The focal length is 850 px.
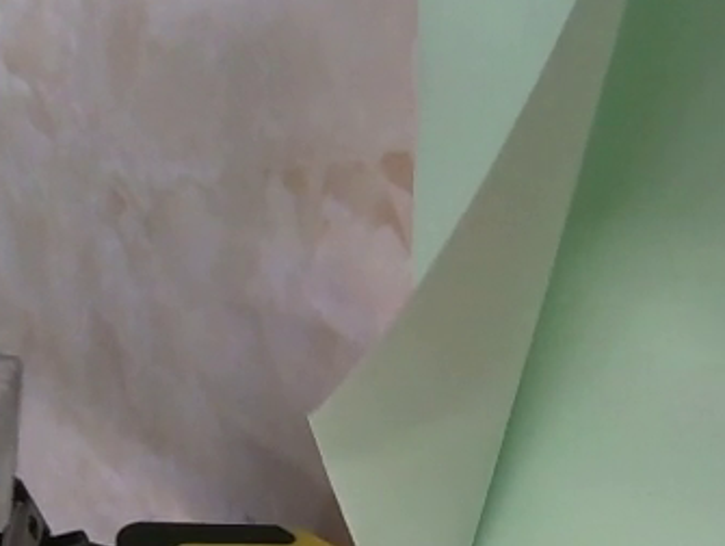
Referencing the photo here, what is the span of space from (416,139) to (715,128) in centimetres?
6.3

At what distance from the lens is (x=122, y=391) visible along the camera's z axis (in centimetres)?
29.3

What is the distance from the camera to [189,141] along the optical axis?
0.779 feet

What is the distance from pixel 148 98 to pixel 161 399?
0.09 meters

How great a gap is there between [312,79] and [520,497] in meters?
0.10

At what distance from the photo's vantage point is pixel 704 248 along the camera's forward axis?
0.13 meters

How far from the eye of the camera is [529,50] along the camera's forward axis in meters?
0.15

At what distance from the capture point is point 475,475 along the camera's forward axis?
0.544ft

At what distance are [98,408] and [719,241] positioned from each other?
243 mm

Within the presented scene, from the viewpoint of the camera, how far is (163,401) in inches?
10.69

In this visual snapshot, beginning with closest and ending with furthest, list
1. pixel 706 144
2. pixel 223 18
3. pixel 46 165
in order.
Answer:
pixel 706 144, pixel 223 18, pixel 46 165

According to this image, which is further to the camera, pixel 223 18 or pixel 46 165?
pixel 46 165

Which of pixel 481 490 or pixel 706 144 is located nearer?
pixel 706 144

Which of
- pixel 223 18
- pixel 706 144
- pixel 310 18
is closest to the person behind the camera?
pixel 706 144

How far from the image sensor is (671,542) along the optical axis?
14.0 centimetres

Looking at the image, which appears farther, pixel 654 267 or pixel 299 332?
pixel 299 332

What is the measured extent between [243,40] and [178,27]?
0.03m

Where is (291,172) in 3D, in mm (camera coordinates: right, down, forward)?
(-17, -24, 206)

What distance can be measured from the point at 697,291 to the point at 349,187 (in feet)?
0.27

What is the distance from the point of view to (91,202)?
0.29m

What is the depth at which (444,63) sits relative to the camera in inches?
6.51

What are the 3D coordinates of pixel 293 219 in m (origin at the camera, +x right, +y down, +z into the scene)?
(-0.017, -0.013, 0.207)

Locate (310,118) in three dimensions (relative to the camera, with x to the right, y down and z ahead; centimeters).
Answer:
(-1.2, -3.5, 19.7)
